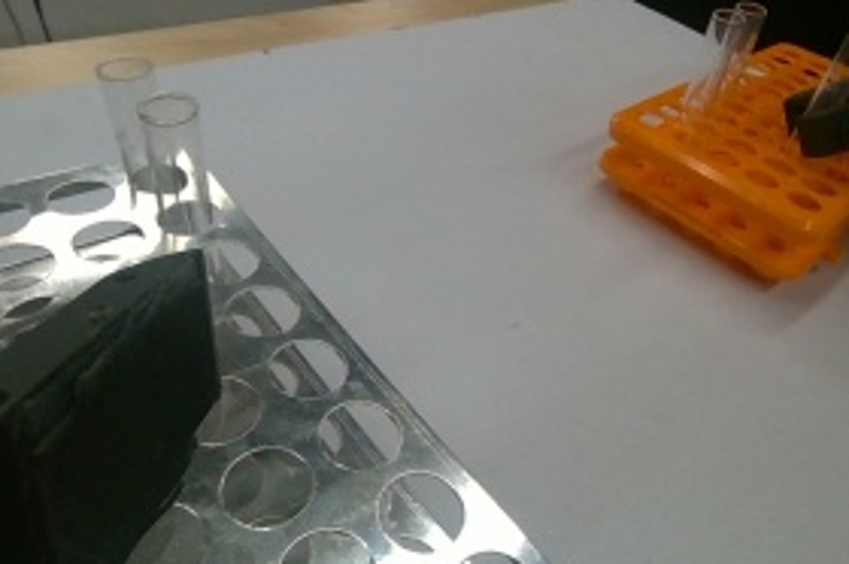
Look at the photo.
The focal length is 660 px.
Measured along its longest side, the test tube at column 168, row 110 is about 4.2 centimeters.
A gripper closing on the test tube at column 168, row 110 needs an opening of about 1.3 centimeters.
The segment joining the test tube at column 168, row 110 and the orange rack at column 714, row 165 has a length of 25.8 centimeters.
